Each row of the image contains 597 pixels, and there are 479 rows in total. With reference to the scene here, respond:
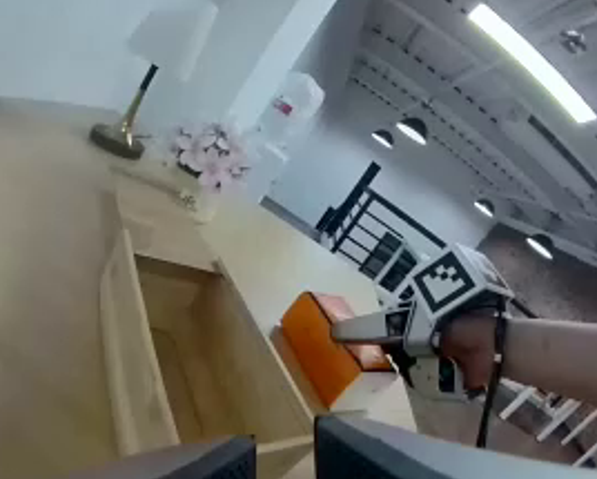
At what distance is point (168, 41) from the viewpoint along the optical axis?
61.4 cm

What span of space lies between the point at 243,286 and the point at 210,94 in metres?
0.990

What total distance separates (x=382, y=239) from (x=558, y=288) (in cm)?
266.6

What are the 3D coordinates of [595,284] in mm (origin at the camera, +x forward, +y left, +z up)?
(3566, -3881, -518)

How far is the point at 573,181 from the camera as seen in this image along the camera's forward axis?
3.529m

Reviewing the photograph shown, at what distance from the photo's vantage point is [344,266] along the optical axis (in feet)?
3.211

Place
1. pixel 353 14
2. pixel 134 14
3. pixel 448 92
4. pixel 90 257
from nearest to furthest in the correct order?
pixel 90 257
pixel 134 14
pixel 353 14
pixel 448 92

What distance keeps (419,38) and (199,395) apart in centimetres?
446.1

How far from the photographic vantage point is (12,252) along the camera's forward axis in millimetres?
279

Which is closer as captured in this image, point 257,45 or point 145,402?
point 145,402

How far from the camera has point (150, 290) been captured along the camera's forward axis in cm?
31.7

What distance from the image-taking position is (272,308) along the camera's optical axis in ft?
1.698

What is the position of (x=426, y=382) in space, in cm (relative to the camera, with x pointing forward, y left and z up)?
(32.7, -13.7, -15.0)

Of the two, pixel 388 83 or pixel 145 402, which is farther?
pixel 388 83

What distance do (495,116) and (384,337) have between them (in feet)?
14.868

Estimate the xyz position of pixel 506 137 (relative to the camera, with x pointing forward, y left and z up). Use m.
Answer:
(3.990, -2.732, 1.374)

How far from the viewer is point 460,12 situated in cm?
266.5

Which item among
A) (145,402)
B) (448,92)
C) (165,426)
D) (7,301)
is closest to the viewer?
(165,426)

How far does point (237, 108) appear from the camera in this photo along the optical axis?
4.332 feet

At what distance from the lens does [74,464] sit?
0.545 feet

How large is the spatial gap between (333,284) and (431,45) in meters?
3.967

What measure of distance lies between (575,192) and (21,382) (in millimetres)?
5212

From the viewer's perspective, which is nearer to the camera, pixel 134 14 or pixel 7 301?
pixel 7 301
